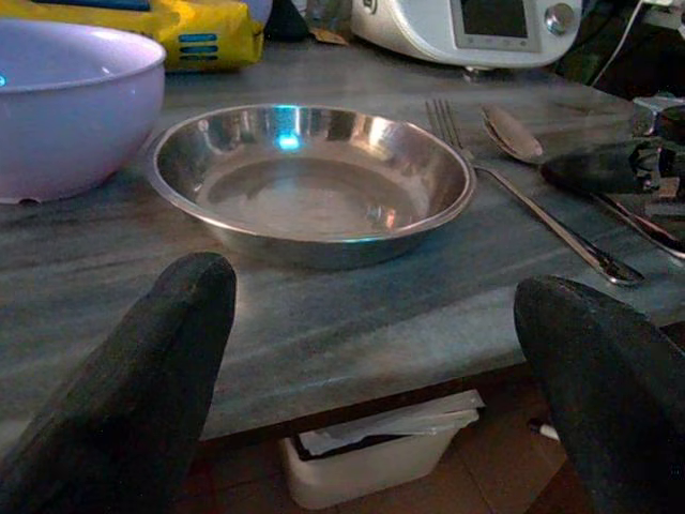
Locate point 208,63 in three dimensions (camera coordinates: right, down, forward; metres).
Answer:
(-0.127, -0.177, 0.388)

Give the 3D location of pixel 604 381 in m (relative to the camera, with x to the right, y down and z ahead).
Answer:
(0.041, 0.020, 0.069)

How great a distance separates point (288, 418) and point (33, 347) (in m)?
0.085

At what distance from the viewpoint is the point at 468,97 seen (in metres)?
0.443

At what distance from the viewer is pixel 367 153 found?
0.260 metres

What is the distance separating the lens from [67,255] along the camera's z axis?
0.175m

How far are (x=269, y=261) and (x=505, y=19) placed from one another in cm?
49.8

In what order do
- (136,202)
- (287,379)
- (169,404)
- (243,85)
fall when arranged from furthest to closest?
(243,85), (136,202), (287,379), (169,404)

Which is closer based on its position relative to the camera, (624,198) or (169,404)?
(169,404)

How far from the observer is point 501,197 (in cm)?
25.9

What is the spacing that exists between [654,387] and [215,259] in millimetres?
80

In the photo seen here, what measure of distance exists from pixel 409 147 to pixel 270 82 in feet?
0.722

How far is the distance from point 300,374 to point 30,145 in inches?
5.34

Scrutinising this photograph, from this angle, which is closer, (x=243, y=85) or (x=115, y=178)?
(x=115, y=178)

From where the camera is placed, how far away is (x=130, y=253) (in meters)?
0.180

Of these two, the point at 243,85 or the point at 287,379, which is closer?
the point at 287,379

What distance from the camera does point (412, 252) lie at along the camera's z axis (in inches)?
7.97

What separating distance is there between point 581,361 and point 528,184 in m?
0.227

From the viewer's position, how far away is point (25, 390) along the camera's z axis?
0.125 metres

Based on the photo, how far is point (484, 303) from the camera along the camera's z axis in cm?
17.9

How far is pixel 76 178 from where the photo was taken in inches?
7.42

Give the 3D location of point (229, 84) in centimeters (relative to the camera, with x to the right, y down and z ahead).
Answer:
(-10.8, -16.0, 39.3)

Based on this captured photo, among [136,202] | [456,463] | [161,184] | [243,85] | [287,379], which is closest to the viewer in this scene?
[287,379]
